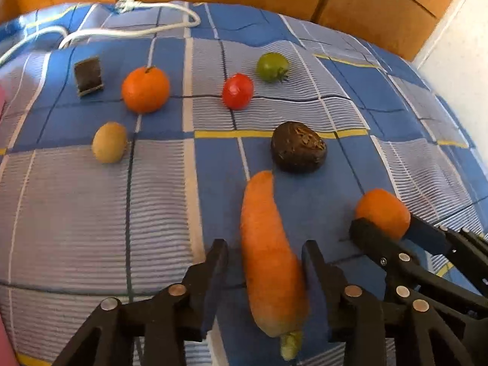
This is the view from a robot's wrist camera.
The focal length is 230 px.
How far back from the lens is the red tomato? 17.2 centimetres
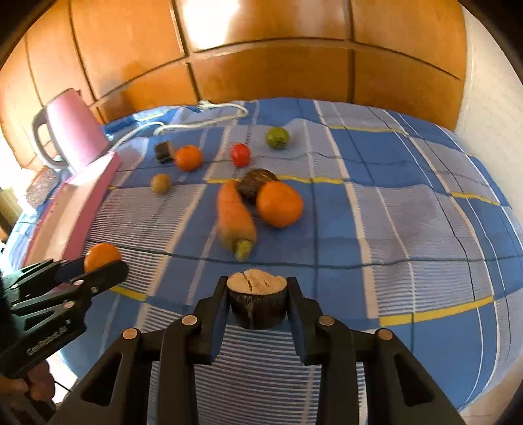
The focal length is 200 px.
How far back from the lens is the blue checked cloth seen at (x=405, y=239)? 14.2 centimetres
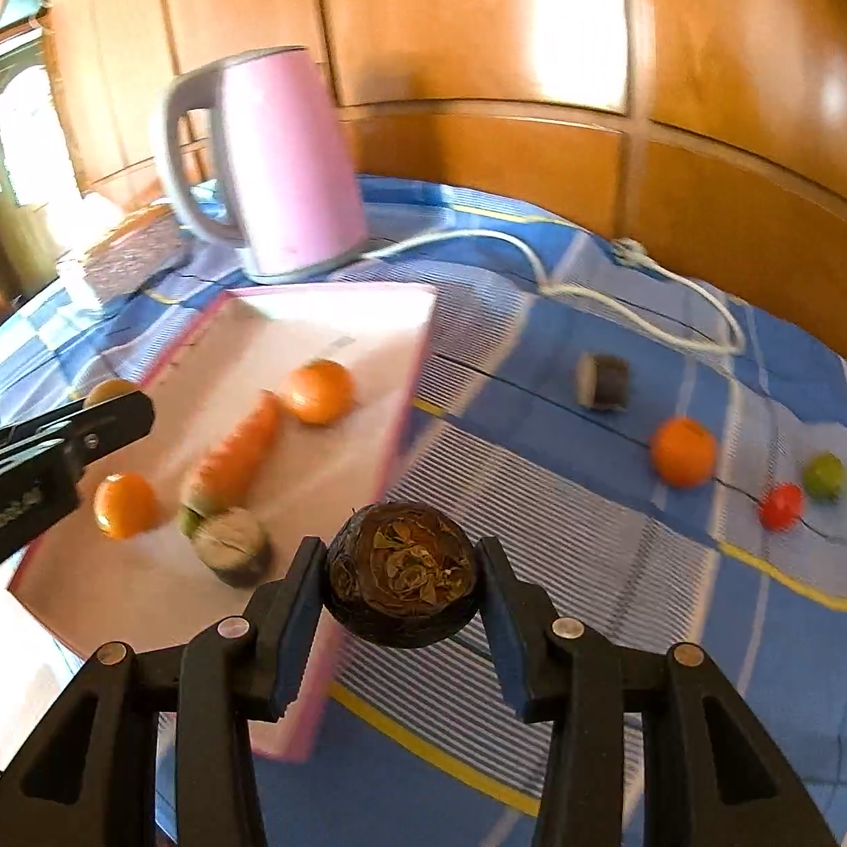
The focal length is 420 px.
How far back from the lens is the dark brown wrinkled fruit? 9.8 centimetres
